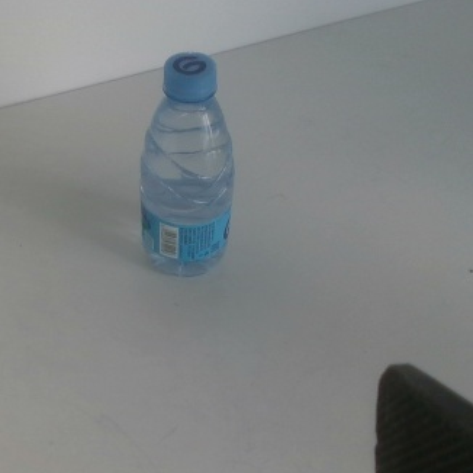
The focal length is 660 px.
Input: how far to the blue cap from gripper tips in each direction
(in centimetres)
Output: 1.2 cm right, 3.3 cm up and 29.1 cm forward in the gripper frame.
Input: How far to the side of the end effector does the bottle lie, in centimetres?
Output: It comes to 1.1 cm right.
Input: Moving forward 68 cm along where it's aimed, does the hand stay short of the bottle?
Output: No
